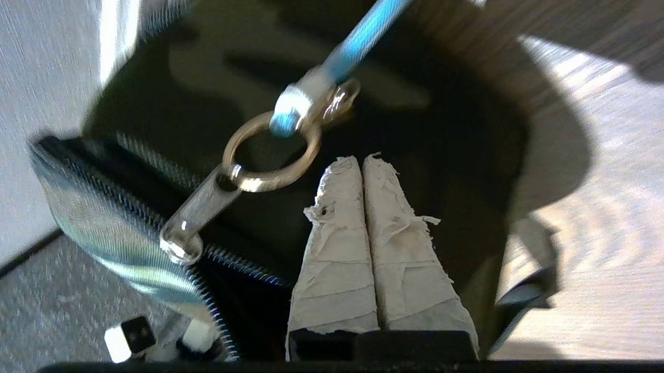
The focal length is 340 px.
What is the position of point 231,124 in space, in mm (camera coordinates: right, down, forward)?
(-41, -25, 140)

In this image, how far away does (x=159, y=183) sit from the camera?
0.404ft

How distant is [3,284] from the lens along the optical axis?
533 millimetres

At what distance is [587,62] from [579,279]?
0.171m

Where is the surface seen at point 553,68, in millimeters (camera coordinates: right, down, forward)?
(118, -63, 181)

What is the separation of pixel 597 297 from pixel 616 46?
195mm

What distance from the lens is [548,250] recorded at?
0.838 feet

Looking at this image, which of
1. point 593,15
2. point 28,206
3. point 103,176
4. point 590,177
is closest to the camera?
point 103,176

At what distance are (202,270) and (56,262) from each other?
0.627 m

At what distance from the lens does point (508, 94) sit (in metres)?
0.200

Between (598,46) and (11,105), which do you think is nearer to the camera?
(598,46)

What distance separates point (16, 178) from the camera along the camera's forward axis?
352 mm

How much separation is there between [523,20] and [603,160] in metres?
0.094

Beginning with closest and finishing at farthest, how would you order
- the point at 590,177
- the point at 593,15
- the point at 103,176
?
the point at 103,176 < the point at 593,15 < the point at 590,177

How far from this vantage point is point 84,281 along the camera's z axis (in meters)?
0.583

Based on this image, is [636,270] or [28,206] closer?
[636,270]

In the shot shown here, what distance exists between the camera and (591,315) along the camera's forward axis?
27.4 cm

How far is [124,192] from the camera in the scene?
0.114 m

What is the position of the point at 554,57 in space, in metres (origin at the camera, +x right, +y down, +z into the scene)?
(0.117, -0.067, 0.177)

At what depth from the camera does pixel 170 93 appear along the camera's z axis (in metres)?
0.133

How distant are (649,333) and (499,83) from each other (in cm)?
23.2

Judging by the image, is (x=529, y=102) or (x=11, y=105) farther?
(x=11, y=105)
